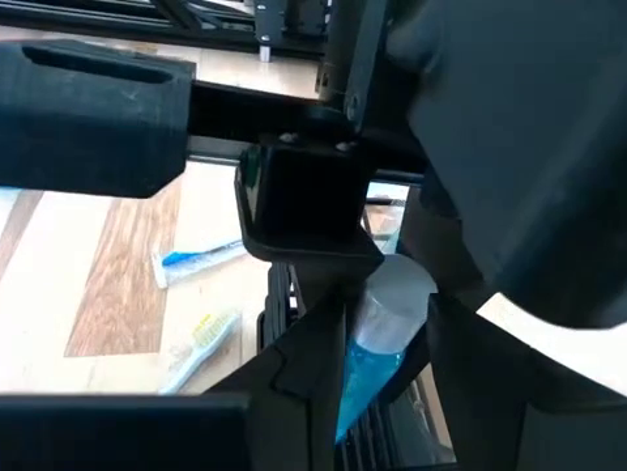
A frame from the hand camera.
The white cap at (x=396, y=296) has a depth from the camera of 11 centimetres.
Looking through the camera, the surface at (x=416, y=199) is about 14 centimetres away.
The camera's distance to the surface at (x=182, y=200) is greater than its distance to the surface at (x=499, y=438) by 26 centimetres.
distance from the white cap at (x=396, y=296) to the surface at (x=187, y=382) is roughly 15 centimetres
